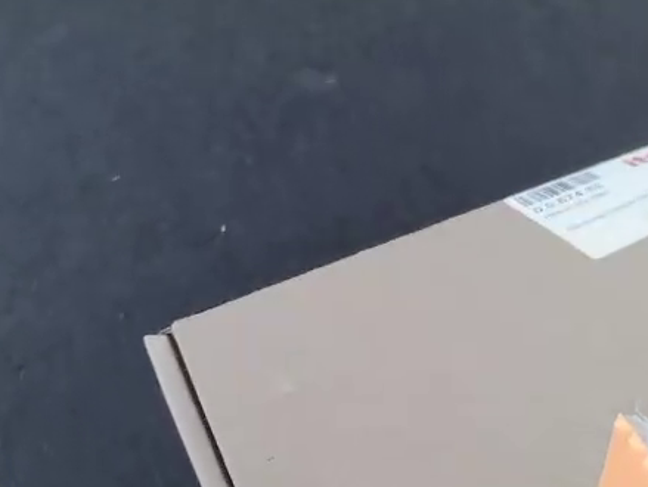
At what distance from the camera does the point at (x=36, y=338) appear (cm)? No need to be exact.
28

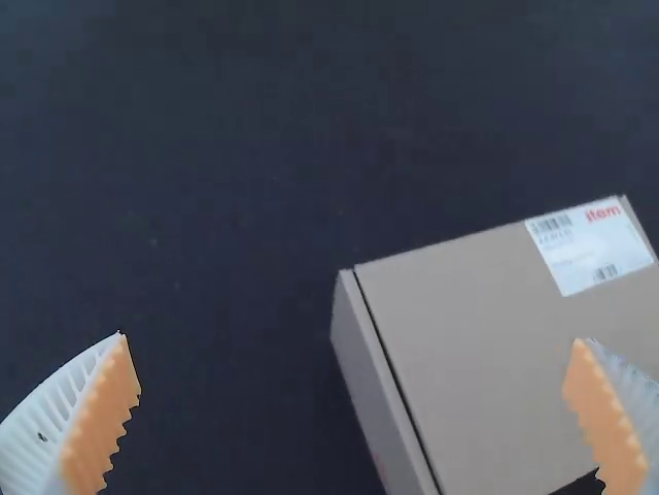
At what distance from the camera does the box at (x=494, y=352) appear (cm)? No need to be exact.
24

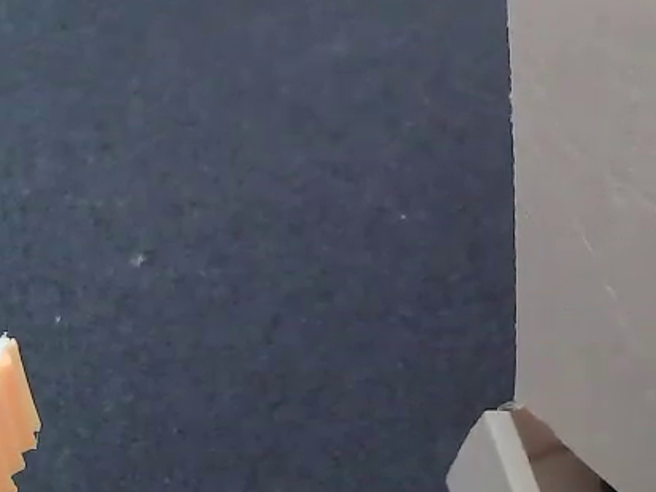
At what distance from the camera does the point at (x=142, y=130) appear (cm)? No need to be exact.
33

